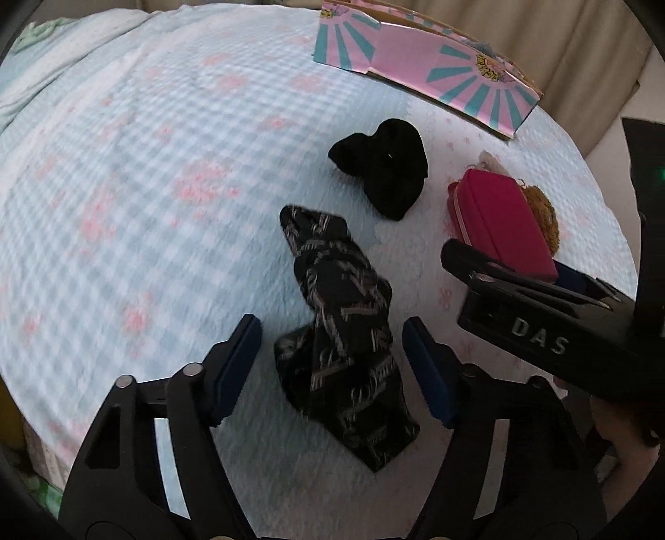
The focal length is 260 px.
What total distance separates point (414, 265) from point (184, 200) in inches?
5.69

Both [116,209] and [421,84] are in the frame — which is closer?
[116,209]

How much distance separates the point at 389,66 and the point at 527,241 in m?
0.280

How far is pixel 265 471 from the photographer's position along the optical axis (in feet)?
0.278

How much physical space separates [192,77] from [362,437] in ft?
1.146

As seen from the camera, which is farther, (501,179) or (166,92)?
(166,92)

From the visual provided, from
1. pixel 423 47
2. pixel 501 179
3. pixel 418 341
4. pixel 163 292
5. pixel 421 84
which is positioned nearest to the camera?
pixel 418 341

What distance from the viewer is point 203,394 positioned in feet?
0.210

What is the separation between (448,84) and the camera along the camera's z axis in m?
0.255

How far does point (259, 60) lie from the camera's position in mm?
236

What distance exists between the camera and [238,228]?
13.5cm

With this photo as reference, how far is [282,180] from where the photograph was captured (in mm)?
156

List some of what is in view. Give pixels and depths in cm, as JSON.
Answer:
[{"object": "blue checked bedspread", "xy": [146, 174], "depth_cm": 14.1}]

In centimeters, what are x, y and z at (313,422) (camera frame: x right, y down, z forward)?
(-0.9, 7.6, 10.0)

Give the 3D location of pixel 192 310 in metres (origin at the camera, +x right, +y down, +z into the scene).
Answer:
(-0.070, 0.026, 0.113)

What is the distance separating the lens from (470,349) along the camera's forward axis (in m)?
0.127

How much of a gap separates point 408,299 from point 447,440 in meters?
0.084

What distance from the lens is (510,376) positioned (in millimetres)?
122
